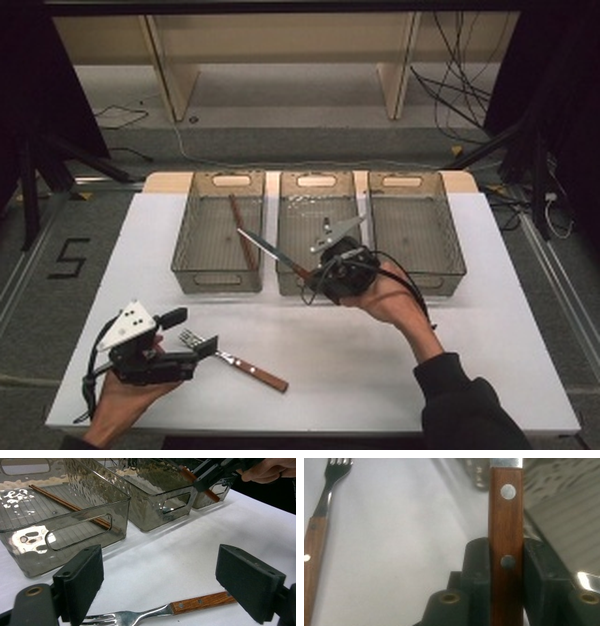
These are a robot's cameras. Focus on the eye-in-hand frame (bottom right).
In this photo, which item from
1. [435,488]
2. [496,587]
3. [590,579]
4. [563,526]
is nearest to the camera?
[496,587]

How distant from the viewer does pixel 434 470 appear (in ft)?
0.815

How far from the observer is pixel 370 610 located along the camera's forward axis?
0.201 meters

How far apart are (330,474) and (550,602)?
0.805 feet

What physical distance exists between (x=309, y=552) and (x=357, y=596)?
5.2 centimetres

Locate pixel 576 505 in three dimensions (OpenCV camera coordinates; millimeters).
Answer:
(115, -34, 217)

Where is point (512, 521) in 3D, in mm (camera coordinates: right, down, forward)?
(21, -7, 85)

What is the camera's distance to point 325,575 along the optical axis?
0.216 m

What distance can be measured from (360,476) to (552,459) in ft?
0.588

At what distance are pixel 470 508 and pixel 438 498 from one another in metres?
0.032

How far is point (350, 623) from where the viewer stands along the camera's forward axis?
198 mm

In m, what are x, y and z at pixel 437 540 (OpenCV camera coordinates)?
(-0.012, -0.001, 0.218)

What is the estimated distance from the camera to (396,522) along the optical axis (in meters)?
0.229

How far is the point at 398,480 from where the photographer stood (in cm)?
24.7

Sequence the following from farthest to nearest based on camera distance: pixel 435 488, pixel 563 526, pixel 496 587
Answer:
pixel 435 488, pixel 563 526, pixel 496 587

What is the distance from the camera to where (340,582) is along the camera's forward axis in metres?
0.212

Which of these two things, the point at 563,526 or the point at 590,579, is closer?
the point at 590,579

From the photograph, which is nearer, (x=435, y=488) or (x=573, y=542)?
(x=573, y=542)

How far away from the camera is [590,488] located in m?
0.222

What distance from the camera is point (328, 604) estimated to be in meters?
0.206

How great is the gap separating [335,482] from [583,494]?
234 millimetres

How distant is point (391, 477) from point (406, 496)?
0.027 meters

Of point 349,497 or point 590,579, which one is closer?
point 590,579
